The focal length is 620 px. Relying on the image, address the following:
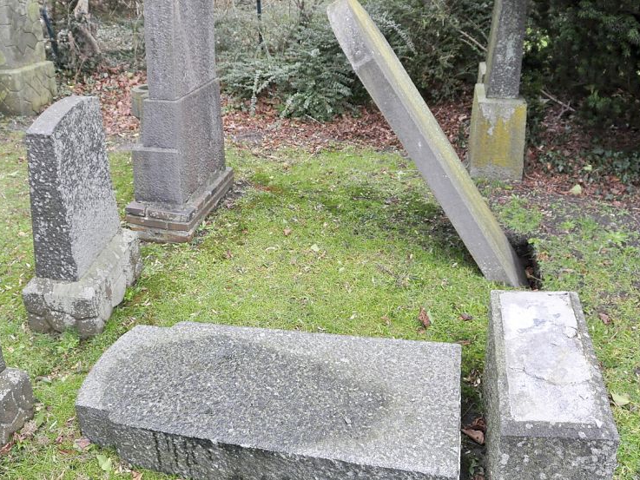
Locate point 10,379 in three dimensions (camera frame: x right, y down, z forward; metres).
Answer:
(-1.55, 0.70, 3.04)

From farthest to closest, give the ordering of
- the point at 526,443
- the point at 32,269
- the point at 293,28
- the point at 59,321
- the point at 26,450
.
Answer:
the point at 293,28
the point at 32,269
the point at 59,321
the point at 26,450
the point at 526,443

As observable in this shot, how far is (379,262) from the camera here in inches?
191

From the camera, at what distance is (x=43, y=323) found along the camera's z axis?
12.7ft

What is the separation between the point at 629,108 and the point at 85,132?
5066 millimetres

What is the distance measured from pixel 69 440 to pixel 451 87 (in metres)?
7.10

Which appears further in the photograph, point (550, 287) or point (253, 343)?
point (550, 287)

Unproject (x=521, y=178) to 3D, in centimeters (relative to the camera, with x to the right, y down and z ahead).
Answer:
(203, -62, 632)

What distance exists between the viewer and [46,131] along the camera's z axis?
3.33m

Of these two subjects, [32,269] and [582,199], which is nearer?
[32,269]

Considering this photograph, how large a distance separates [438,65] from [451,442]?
6.77 m

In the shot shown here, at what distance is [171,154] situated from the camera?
16.0 ft

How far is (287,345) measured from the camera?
331 centimetres

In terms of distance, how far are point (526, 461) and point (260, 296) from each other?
2316mm

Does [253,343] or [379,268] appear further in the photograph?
[379,268]

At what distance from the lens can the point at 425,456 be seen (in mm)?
2584

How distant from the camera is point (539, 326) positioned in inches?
121

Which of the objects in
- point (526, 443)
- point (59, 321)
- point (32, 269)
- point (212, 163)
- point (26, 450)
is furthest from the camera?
point (212, 163)

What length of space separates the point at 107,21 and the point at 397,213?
7.74m

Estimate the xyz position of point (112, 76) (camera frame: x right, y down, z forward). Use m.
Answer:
(-3.40, -2.67, 9.97)

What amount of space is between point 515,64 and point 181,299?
157 inches

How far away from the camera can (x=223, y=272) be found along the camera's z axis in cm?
471

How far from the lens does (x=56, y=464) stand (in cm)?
297
